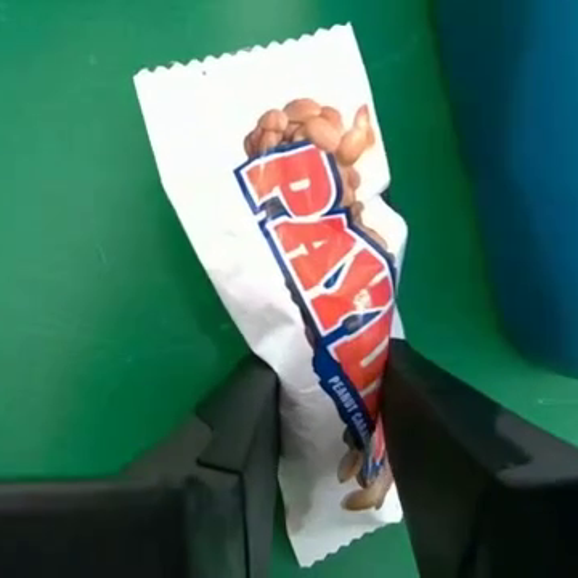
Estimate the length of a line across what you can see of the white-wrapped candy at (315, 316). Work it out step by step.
Physical size ≈ 9.8 cm
Opposite edges: (242, 51), (374, 528)
Size in pixels = sqrt((374 - 242)^2 + (528 - 51)^2) = 495 px
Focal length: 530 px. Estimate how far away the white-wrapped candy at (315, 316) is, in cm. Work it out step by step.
Distance = focal length * physical size / size in pixels = 530 * 9.8 / 495 = 10.5 cm
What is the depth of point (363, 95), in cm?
9.9
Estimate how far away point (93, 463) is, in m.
0.101
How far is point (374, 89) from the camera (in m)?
0.125
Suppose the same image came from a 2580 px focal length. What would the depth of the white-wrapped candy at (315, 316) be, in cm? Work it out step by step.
Distance = focal length * physical size / size in pixels = 2580 * 9.8 / 495 = 51.1 cm
